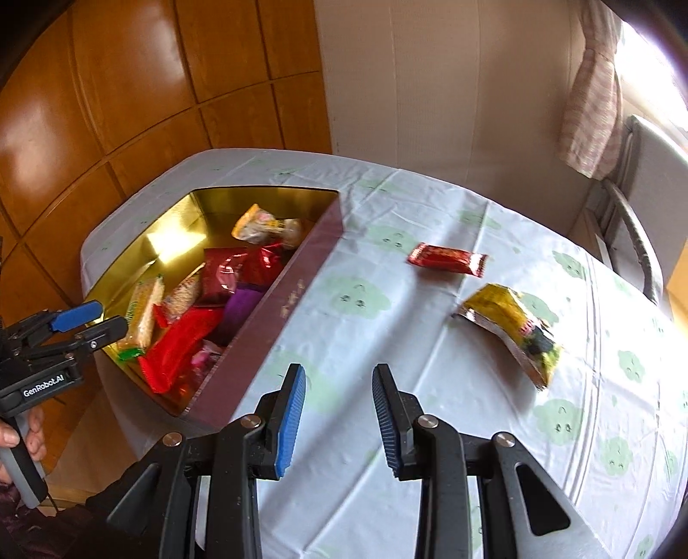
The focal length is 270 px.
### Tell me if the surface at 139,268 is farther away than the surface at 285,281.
yes

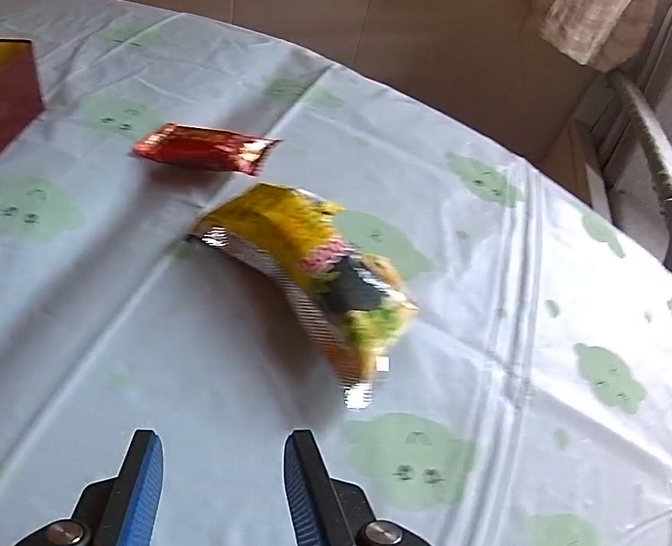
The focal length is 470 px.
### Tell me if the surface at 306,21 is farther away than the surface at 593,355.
yes

